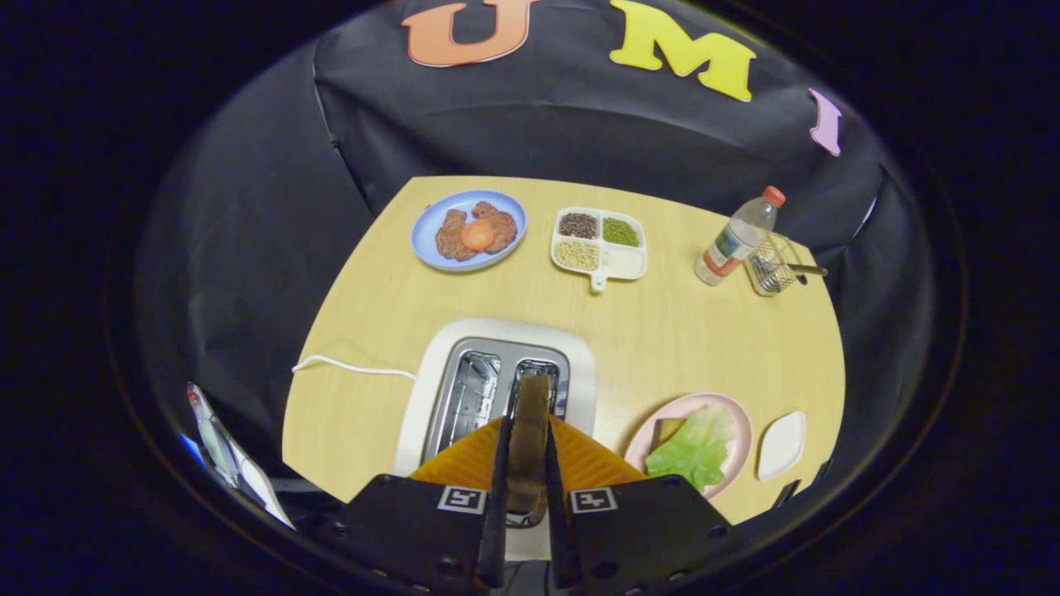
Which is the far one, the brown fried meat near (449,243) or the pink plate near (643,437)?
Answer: The brown fried meat.
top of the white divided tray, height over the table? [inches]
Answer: Approx. 0.8 in.
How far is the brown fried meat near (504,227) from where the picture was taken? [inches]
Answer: Approx. 16.9 in.
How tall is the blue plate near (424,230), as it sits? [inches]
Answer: Approx. 1.3 in.
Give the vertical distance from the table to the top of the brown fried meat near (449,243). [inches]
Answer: Approx. 1.1 in.
